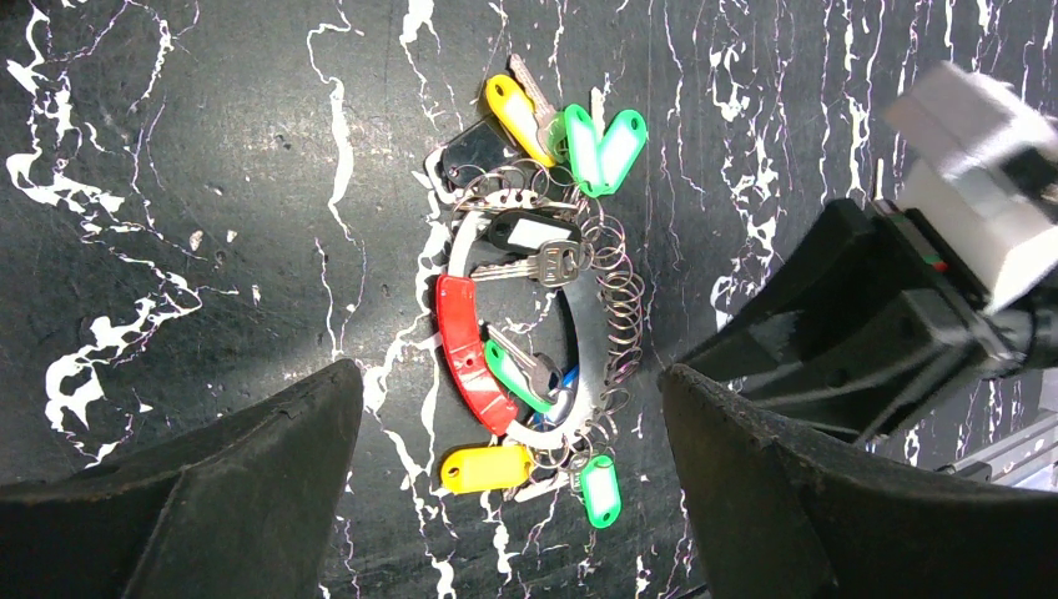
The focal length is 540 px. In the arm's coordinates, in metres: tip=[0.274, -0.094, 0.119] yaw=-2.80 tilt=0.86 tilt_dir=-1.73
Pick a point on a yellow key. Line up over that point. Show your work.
Yellow key: pixel (479, 468)
Spot straight below the gripper: (397, 313)
Offset right in the picture ≈ 0.036 m
Offset up in the picture ≈ -0.078 m
Picture right, in the arm's axes = (cos(yaw), sin(yaw)) = (cos(-2.80), sin(-2.80)) = (-0.942, -0.335)
Picture up, in the arm's axes = (-sin(yaw), cos(yaw)) = (0.335, -0.942)
Move = offset right × picture right + offset up × picture up = 0.036 × (-0.942, -0.335) + (-0.078) × (0.335, -0.942) = (-0.060, 0.061) m
Target = tip + move = (0.274, -0.094) + (-0.060, 0.061) = (0.214, -0.033) m
Length of the move = √((-0.060)² + 0.061²) = 0.086 m
Lined up already (within 0.02 m)? 0.086 ≥ 0.02, so no
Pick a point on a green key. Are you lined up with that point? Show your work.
Green key: pixel (500, 365)
Spot straight below the gripper: (397, 313)
Offset right in the picture ≈ 0.044 m
Offset up in the picture ≈ -0.025 m
Picture right, in the arm's axes = (cos(yaw), sin(yaw)) = (cos(-2.80), sin(-2.80)) = (-0.942, -0.335)
Picture up, in the arm's axes = (-sin(yaw), cos(yaw)) = (0.335, -0.942)
Move = offset right × picture right + offset up × picture up = 0.044 × (-0.942, -0.335) + (-0.025) × (0.335, -0.942) = (-0.050, 0.009) m
Target = tip + move = (0.274, -0.094) + (-0.050, 0.009) = (0.224, -0.085) m
Length of the move = √((-0.050)² + 0.009²) = 0.051 m
Lined up (within 0.02 m)? 0.051 ≥ 0.02, so no
